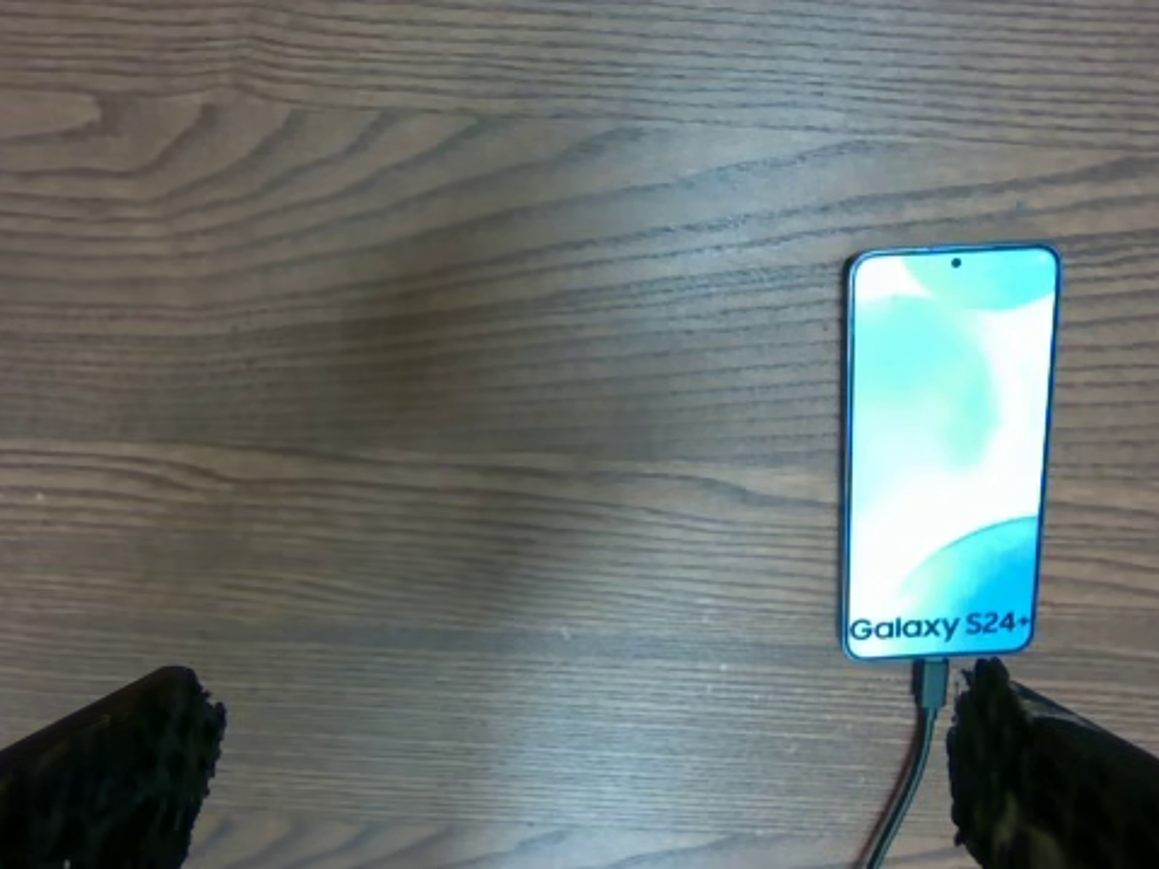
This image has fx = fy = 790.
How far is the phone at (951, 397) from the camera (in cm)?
30.2
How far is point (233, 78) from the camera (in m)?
0.27
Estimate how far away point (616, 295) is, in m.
0.28
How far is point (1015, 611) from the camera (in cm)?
30.3
